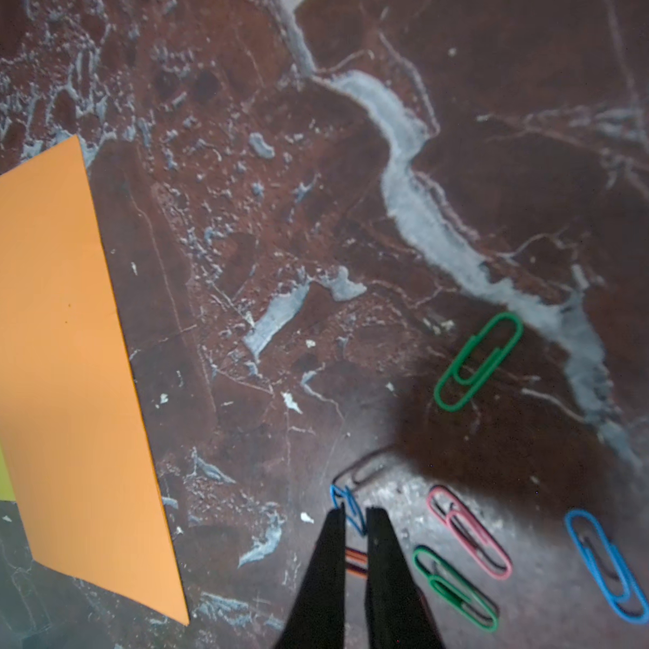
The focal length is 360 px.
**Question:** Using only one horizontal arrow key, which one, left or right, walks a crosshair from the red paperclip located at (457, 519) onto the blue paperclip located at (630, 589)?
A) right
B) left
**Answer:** A

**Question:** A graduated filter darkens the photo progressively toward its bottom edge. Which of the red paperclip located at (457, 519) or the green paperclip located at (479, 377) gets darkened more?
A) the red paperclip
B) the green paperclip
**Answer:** A

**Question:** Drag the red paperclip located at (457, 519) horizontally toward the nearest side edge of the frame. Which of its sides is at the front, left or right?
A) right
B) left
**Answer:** A

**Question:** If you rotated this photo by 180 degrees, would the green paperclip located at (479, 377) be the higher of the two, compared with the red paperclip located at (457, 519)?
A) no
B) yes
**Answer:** A

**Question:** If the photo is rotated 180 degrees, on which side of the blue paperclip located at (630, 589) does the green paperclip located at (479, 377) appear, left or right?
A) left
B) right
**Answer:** B

